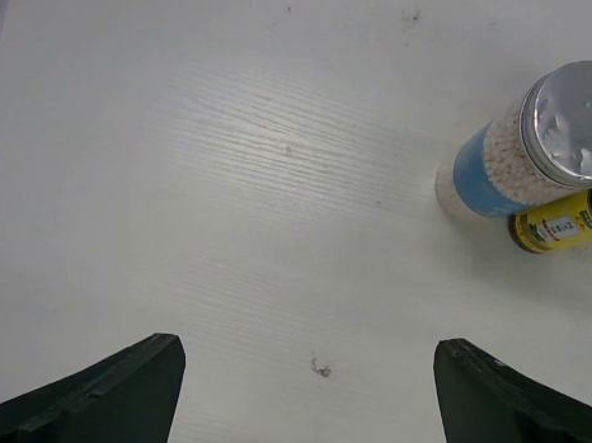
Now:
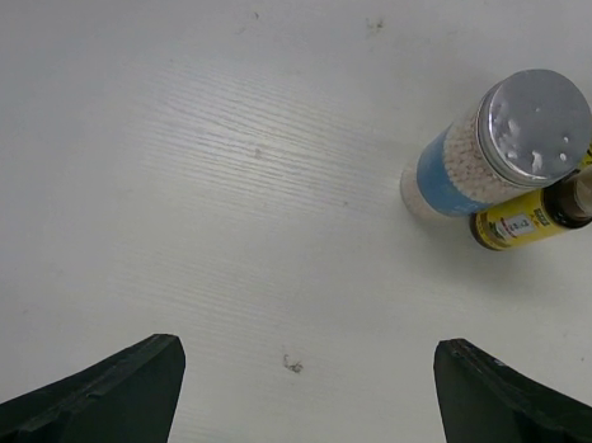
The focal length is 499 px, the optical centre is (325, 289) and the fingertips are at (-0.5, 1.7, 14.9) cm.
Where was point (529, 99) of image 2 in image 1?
[578, 93]
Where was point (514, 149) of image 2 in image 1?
[561, 146]
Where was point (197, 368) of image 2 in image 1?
[223, 370]
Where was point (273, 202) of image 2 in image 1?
[304, 201]
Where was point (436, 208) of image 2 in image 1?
[473, 209]
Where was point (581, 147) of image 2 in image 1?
out of view
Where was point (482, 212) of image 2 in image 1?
[522, 213]
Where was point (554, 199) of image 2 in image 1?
out of view
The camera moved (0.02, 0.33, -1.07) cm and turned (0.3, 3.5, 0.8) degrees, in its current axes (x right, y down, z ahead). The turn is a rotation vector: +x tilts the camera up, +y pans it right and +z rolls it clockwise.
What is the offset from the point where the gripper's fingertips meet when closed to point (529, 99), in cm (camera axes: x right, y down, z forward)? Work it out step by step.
In image 1: (578, 93)
Lens distortion: small
Corrected for the turn = (578, 93) rotated by (-0.3, -3.5, -0.8) degrees = (538, 98)
Disparity in x = 538 − 529 = 9 px, too small to triangulate
Depth by eye ≈ 23.9 cm
Right of the camera ≈ 9.9 cm
Down from the camera ≈ -9.2 cm
Offset = (right, down, depth) − fingertips = (9.9, -9.2, 23.9) − (-0.5, 1.7, 14.9) = (10.4, -10.9, 9.0) cm
Would the fingertips close on that exact spot? no
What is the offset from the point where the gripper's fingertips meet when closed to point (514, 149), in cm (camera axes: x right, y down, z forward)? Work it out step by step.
In image 1: (561, 146)
Lens distortion: small
Corrected for the turn = (561, 146) rotated by (-0.3, -3.5, -0.8) degrees = (522, 150)
Disparity in x = 522 − 514 = 8 px, too small to triangulate
Depth by eye ≈ 23.8 cm
Right of the camera = (x − centre x) × depth / focal length = (514 − 325) × 23.8 / 499 = 9.0 cm
Down from the camera = (y − centre y) × depth / focal length = (149 − 289) × 23.8 / 499 = -6.7 cm
Offset = (right, down, depth) − fingertips = (9.0, -6.7, 23.8) − (-0.5, 1.7, 14.9) = (9.5, -8.4, 8.9) cm
Would the fingertips close on that exact spot? no
